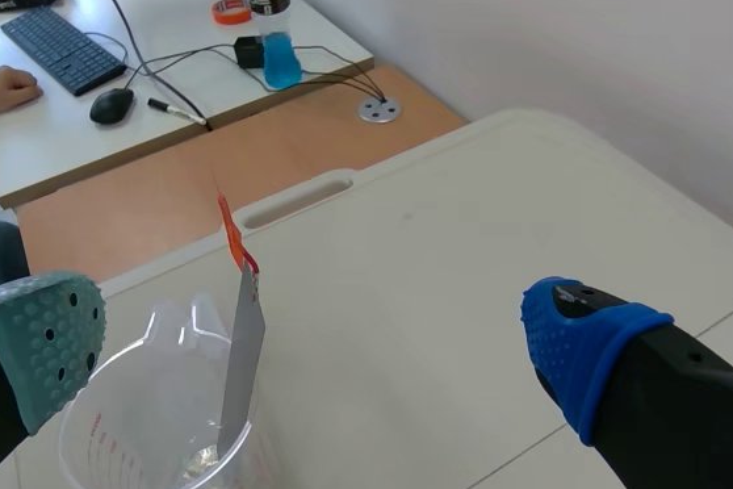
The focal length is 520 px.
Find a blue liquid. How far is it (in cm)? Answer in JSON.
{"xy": [281, 67], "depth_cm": 91.5}
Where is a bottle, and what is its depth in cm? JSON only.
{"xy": [272, 12], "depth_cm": 82.7}
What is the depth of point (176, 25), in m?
1.100
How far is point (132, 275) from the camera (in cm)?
40.2
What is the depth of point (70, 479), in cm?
22.0
